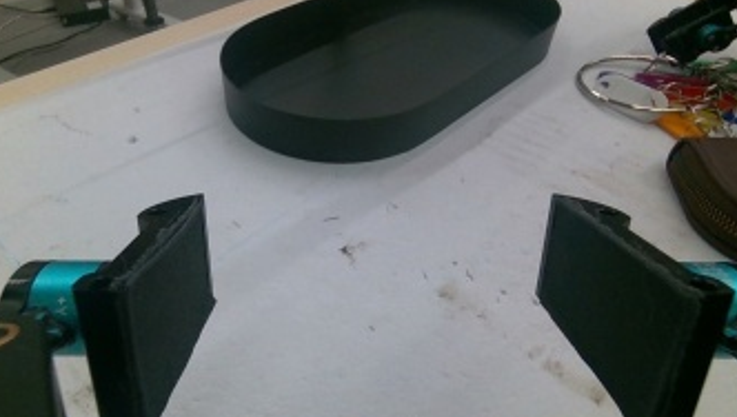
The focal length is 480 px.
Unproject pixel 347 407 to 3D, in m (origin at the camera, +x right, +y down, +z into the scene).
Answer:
(-0.008, 0.074, 0.176)

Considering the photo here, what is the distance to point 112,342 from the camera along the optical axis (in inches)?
2.62

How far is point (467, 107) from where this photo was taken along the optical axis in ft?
1.054

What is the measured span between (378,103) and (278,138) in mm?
85

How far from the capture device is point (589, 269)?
0.093 meters

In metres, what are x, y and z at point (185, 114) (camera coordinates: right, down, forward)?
(-0.120, -0.062, 0.307)

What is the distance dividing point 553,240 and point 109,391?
90mm

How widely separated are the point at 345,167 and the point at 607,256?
0.657 feet

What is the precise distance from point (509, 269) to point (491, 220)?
32 mm

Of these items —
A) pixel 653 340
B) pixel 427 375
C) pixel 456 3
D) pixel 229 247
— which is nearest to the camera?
pixel 653 340

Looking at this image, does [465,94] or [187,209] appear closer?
[187,209]

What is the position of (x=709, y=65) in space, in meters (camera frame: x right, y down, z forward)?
(0.259, -0.109, 0.388)

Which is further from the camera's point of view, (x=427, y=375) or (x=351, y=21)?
(x=351, y=21)

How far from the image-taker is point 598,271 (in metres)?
0.090

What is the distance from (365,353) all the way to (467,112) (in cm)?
19.2

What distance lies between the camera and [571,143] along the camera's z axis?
31.0 cm

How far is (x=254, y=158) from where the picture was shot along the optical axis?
0.915 ft

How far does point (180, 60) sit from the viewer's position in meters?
0.359

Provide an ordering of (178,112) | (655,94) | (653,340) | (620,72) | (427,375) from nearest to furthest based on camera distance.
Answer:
(653,340) → (427,375) → (178,112) → (655,94) → (620,72)

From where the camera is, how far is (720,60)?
1.318 ft

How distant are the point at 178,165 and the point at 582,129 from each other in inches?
9.96

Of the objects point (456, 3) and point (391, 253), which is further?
point (456, 3)

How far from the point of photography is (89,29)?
5.822ft
